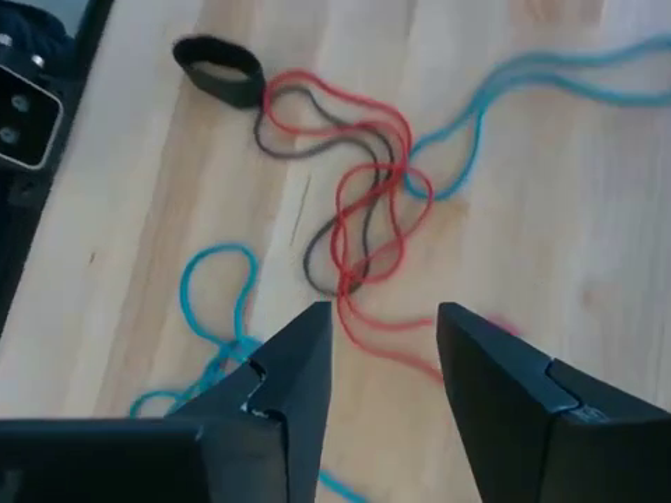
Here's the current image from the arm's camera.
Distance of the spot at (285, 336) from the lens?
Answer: 85 millimetres
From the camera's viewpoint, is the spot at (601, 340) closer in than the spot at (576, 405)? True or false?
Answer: false
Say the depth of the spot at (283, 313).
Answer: 212 millimetres
